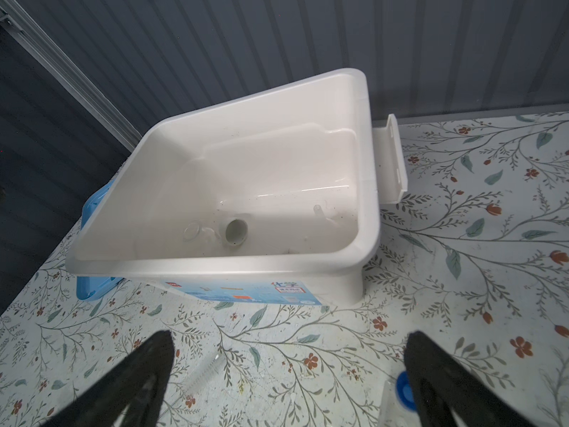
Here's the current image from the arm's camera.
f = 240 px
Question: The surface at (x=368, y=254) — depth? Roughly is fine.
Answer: 15 centimeters

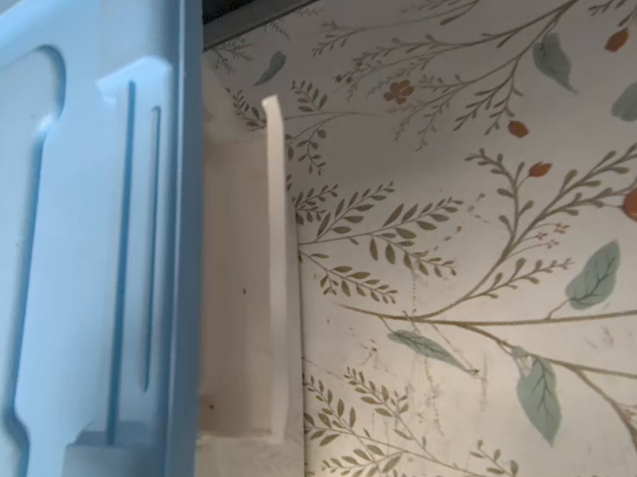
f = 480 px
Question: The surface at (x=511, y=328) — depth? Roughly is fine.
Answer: 26 centimeters

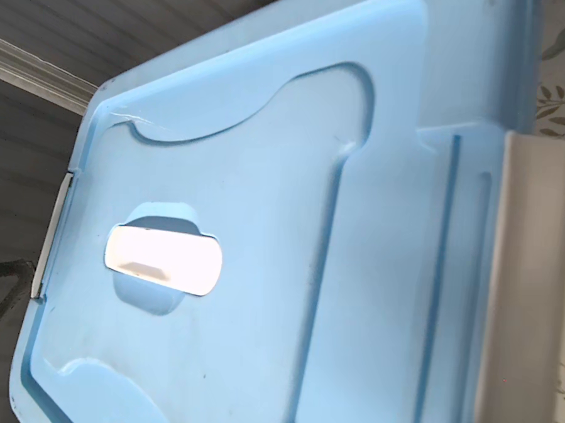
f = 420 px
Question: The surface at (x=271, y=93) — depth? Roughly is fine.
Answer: 19 centimeters

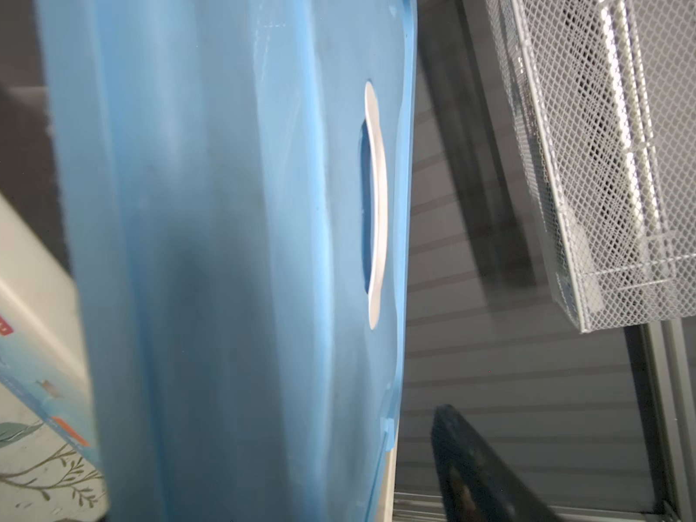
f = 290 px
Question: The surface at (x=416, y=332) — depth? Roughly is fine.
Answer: 51 centimeters

